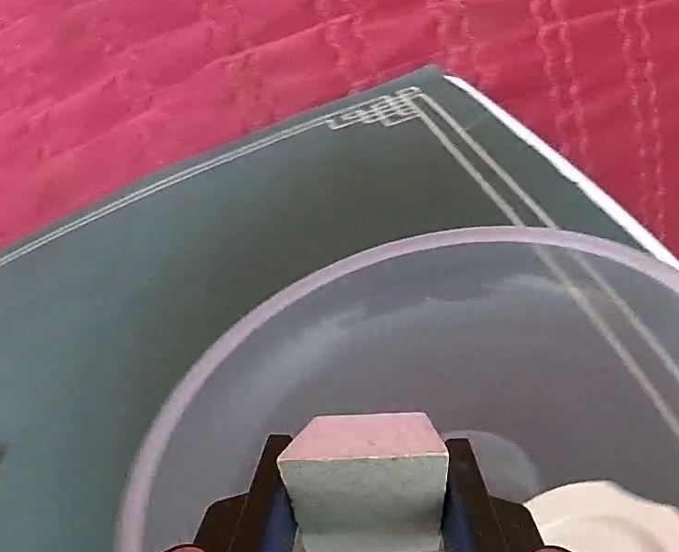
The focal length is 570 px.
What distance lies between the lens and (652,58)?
0.53 metres

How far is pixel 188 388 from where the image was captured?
0.730 ft

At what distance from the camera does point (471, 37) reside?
0.50m

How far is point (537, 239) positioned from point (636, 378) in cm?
7.1

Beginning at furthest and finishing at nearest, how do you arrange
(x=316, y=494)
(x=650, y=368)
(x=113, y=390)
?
(x=113, y=390) → (x=650, y=368) → (x=316, y=494)

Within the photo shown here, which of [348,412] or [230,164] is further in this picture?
[230,164]

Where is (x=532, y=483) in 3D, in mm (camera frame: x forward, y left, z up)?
(177, -65, -70)

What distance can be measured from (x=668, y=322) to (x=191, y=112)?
44.3 centimetres

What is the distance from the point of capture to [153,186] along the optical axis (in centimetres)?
50.0

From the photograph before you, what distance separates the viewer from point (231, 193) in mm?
431

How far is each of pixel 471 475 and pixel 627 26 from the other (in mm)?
574

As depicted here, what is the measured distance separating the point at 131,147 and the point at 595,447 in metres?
0.48

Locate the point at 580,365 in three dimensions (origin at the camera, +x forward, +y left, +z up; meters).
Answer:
(0.211, -0.095, -0.035)

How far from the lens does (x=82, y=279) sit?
1.346 feet

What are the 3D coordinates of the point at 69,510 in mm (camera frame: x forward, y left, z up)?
(234, 130, -109)

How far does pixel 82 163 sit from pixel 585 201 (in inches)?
17.64

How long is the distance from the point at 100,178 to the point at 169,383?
1.047ft

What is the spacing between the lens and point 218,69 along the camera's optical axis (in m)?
0.49

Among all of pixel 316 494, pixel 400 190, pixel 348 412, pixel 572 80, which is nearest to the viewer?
pixel 316 494

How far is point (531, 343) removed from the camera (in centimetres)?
22.6

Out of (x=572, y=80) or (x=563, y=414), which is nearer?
(x=563, y=414)

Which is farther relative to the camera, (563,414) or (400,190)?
(400,190)

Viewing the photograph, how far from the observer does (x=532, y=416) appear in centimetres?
20.1
